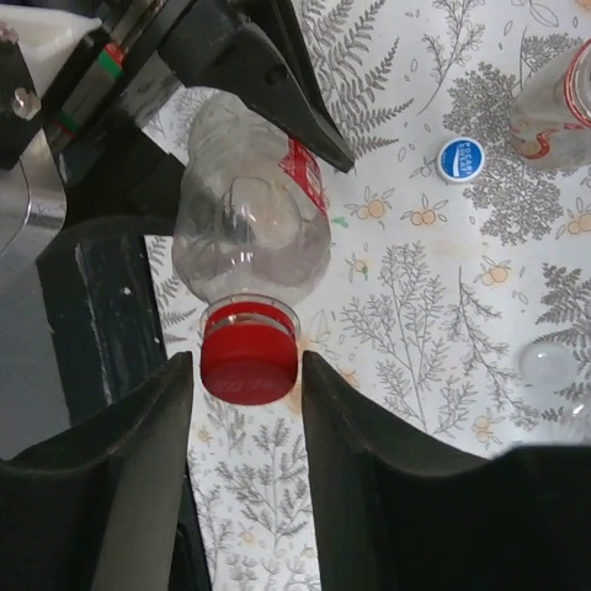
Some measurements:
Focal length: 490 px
(1) Tearing strips off a print of this image starting at its top, which of the red cap at column 249, row 356 or the bottle at column 253, row 228 is torn away first?
[A] the bottle
[B] the red cap
Solution: [A] the bottle
(2) Suppose the photo is turned upside down. Does the red cap at column 249, row 356 end up nearer the bottom than the bottle at column 253, row 228?
[A] yes
[B] no
Solution: [B] no
